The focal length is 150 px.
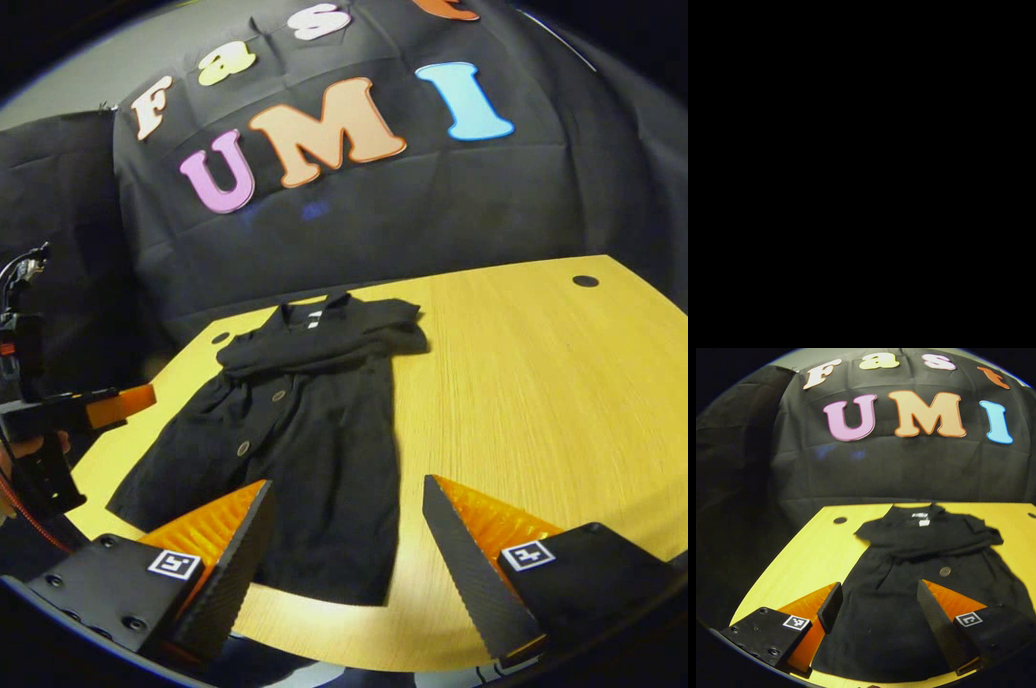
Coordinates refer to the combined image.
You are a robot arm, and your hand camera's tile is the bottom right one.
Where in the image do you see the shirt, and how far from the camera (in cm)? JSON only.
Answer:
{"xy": [926, 570], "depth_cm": 24.4}

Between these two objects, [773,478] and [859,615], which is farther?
[773,478]

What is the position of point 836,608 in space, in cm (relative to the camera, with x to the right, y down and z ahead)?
(-2.8, 9.0, 10.8)

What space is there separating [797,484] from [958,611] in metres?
0.929

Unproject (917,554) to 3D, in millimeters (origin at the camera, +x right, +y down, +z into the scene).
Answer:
(97, 78, 264)

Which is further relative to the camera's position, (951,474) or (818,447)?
(818,447)

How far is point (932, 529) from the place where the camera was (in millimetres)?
333

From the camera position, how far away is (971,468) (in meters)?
0.560

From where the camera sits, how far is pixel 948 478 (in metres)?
0.624

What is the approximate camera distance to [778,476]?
780 mm

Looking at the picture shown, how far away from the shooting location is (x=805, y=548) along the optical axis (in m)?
0.377

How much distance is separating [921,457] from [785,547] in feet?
2.252

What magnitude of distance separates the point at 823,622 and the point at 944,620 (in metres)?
0.078

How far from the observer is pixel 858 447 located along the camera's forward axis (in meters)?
0.667

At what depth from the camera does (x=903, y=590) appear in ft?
0.704

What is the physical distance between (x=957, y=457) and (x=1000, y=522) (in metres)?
0.401

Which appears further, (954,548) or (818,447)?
(818,447)

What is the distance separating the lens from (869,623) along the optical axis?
0.172m
